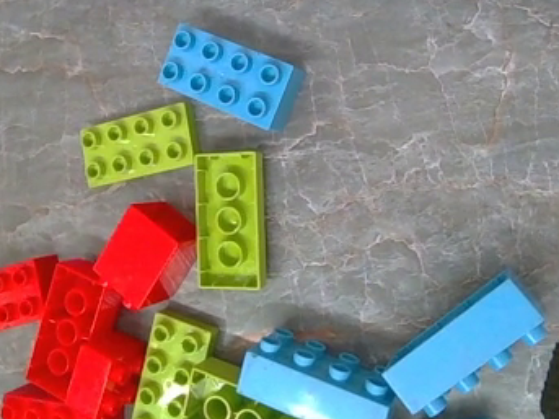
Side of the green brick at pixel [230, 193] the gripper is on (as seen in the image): right
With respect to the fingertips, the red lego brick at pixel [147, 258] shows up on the left side of the frame.
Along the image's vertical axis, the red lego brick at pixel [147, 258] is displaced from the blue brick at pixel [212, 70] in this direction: down.
